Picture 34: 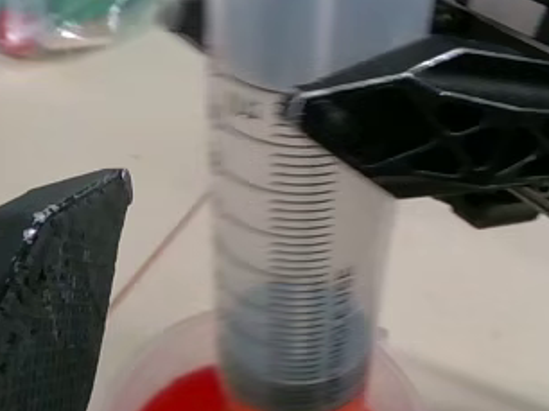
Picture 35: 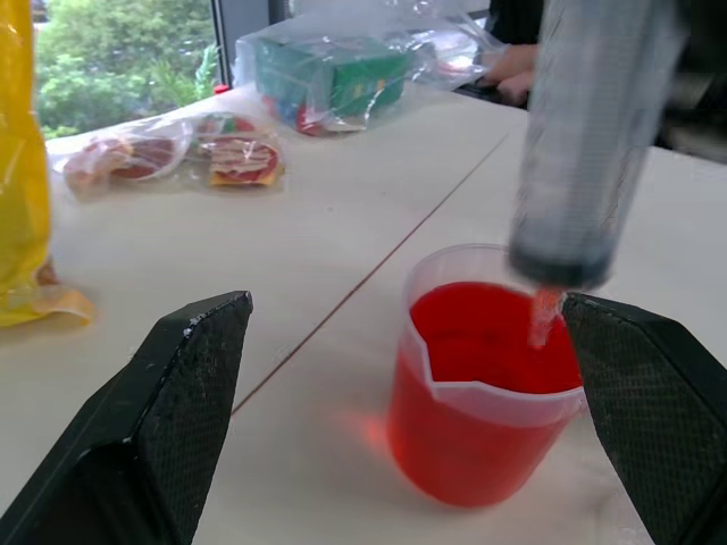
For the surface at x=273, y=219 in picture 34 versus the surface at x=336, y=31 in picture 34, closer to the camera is the surface at x=336, y=31 in picture 34.
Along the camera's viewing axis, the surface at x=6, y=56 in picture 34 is 0.531 meters out.
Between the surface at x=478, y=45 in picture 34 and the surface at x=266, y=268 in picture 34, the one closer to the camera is the surface at x=478, y=45 in picture 34.
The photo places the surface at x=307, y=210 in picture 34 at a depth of 0.133 meters.
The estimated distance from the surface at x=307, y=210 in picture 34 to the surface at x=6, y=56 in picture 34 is 0.462 meters.
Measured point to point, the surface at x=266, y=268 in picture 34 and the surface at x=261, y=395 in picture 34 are 0.040 meters apart.
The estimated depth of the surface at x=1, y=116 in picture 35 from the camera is 0.244 meters.
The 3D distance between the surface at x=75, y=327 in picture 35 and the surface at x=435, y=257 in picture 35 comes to 0.243 meters.
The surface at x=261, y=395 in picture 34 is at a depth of 0.170 meters.
